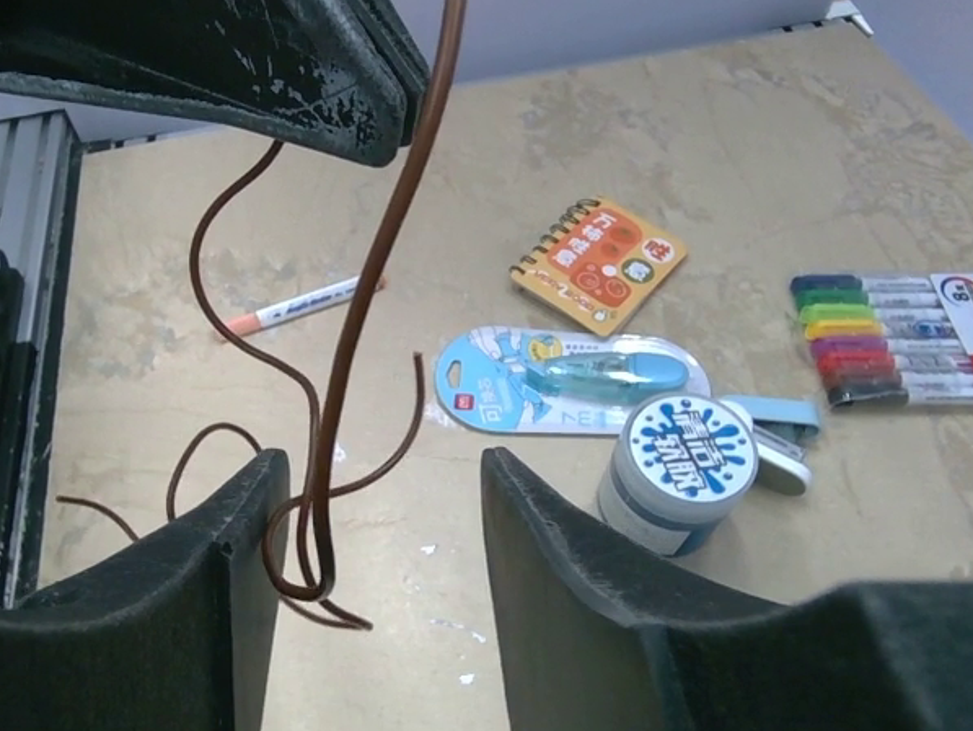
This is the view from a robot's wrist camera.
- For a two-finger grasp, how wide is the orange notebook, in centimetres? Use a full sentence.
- The orange notebook has a width of 8.4cm.
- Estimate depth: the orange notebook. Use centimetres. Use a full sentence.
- In this image, the depth of the orange notebook is roughly 49.0cm.
